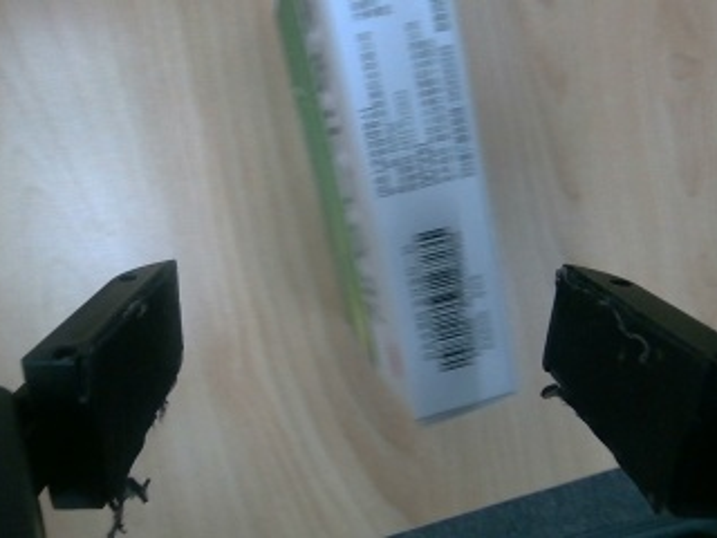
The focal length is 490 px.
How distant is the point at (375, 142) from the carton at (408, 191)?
Approximately 1.4 cm
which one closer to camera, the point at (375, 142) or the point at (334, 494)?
The point at (375, 142)
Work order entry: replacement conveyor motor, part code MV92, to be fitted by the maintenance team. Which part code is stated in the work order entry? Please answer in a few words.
Part code MV92
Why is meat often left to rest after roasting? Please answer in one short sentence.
Resting allows the meat to retain more of its juices when it is carved.
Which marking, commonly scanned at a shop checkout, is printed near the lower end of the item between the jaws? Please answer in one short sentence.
A black barcode is printed there.
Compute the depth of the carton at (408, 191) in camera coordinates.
Approximately 11.7 cm
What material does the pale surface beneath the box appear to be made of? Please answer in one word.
Wood
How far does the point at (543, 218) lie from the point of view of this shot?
Approximately 22.9 cm
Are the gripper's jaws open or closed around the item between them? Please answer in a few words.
Open, not gripping it
